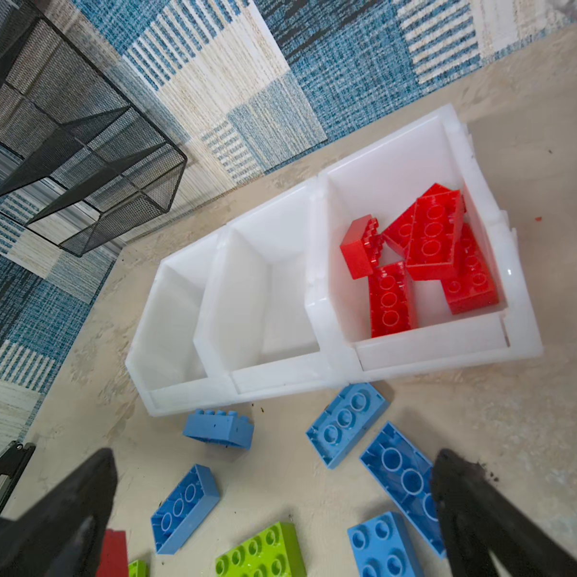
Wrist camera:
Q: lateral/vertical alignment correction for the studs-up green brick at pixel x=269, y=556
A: Left by 0.003 m, down by 0.174 m.
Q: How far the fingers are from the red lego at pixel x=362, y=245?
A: Roughly 0.203 m.
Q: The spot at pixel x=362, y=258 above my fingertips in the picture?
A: Yes.
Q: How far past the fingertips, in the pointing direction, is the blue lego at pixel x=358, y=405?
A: Roughly 0.125 m.
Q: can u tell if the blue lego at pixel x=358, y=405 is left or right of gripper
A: Right.
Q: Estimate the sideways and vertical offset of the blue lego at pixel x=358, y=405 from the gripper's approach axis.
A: Right by 0.068 m, down by 0.106 m.
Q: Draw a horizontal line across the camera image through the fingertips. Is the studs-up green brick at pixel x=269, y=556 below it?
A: Yes.
